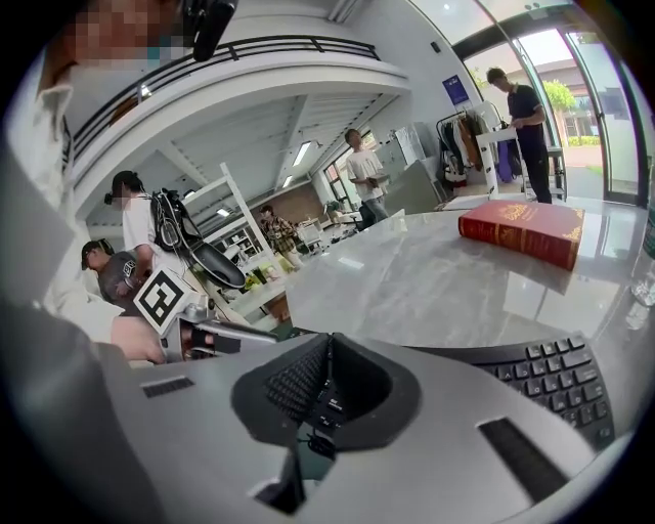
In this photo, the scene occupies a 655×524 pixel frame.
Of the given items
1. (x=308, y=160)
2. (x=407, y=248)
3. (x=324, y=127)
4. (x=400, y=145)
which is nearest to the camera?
(x=407, y=248)

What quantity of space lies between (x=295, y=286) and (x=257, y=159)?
3934 millimetres

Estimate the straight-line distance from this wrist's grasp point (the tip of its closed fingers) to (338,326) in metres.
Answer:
0.190

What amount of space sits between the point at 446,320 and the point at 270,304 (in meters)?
1.818

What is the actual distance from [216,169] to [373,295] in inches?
151.59

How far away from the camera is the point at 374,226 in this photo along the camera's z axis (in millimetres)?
773

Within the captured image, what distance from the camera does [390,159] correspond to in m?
2.766

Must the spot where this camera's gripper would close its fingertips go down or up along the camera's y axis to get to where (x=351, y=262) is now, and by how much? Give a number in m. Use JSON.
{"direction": "up", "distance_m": 0.037}

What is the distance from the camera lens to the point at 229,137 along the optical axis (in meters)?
1.936

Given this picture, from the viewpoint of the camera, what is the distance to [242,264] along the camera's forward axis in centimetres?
154.8

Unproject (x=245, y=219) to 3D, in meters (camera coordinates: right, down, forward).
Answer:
(-0.807, -0.365, 1.353)

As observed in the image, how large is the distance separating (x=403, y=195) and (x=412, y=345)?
316.7 cm

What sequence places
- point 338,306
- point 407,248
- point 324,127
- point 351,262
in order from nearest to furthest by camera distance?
point 338,306, point 407,248, point 351,262, point 324,127

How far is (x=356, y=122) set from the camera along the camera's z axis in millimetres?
3181

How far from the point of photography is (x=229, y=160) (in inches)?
101.24

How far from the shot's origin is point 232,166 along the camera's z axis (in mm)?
2847

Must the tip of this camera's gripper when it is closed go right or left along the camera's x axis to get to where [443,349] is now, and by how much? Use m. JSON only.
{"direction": "right", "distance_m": 0.141}

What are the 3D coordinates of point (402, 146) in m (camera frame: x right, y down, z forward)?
(1.394, -2.109, 2.413)

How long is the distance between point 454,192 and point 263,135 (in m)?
3.655

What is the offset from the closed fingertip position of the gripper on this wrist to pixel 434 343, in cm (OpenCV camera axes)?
(14.6, 6.1, 6.0)

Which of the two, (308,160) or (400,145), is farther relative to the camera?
(308,160)

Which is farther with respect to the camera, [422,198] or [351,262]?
[422,198]

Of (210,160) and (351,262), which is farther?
(210,160)

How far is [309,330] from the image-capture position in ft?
0.985

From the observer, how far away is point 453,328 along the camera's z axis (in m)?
0.169

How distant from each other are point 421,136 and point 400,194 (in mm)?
1168

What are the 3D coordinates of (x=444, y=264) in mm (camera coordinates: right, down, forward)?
(247, 15, 287)
